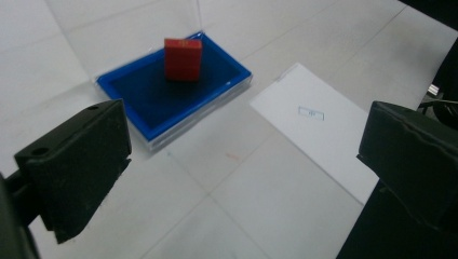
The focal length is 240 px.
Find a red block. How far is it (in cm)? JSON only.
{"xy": [183, 59], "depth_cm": 21.2}
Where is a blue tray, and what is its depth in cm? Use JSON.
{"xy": [134, 92], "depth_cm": 21.7}
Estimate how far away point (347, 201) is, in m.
0.215
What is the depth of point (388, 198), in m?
0.225
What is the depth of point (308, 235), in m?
0.191
